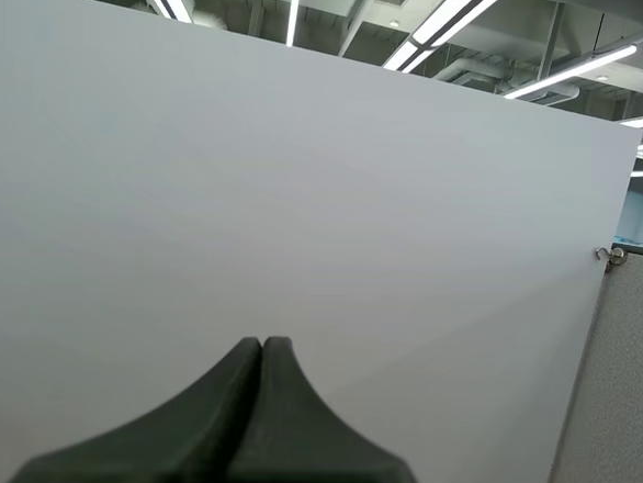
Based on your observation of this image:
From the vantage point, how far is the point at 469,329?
0.523m

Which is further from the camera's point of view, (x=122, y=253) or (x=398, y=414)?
(x=398, y=414)

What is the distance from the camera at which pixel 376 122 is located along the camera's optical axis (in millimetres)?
474

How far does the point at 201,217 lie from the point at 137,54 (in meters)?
0.182

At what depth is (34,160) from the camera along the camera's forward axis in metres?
0.439

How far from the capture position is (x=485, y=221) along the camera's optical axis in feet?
1.666

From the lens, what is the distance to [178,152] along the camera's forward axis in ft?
1.481

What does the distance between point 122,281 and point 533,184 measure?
491 millimetres

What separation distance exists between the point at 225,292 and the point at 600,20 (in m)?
3.882

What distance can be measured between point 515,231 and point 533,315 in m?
0.111

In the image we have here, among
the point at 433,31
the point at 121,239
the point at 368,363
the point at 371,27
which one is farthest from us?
the point at 371,27

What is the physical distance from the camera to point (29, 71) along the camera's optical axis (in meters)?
0.426

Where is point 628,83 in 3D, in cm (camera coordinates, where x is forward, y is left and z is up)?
(338.4, -243.4, 125.2)

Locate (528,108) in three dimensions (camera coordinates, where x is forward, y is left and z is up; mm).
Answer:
(499, -242, 156)

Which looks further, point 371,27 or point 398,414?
point 371,27

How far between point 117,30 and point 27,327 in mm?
338

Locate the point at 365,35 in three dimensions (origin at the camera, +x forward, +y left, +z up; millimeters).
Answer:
(4043, -424, 1969)

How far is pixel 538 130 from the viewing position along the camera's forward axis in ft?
1.651

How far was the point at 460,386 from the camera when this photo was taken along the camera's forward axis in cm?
53.0

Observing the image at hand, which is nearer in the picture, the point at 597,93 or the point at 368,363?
the point at 368,363

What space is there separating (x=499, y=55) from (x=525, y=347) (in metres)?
3.902

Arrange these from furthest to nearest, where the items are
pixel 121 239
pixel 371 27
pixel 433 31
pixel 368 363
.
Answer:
pixel 371 27, pixel 433 31, pixel 368 363, pixel 121 239

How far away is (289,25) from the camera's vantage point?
3.166 metres
